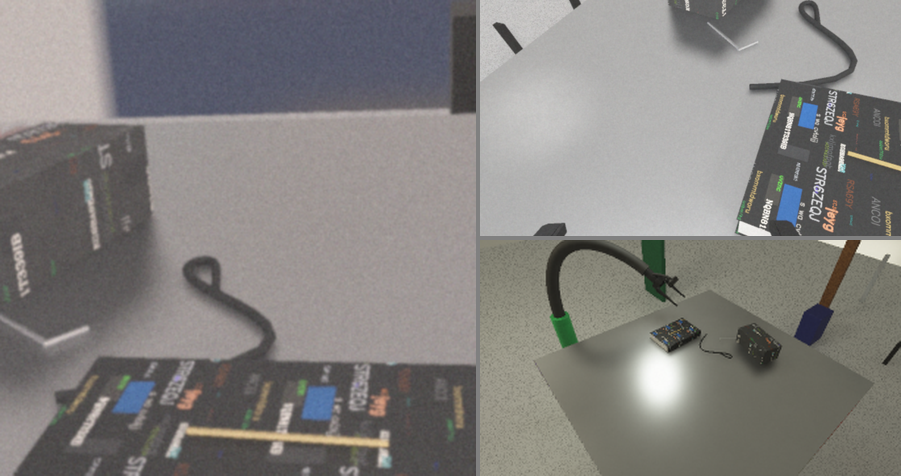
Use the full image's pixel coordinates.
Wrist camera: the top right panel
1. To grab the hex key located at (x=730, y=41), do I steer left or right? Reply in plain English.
For the hex key located at (x=730, y=41), it's right.
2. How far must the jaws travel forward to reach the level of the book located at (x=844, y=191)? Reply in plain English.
The book located at (x=844, y=191): 6.4 cm.
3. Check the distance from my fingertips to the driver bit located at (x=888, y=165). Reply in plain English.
Around 16.1 cm, I'd say.
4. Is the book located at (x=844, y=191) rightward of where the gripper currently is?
Yes.
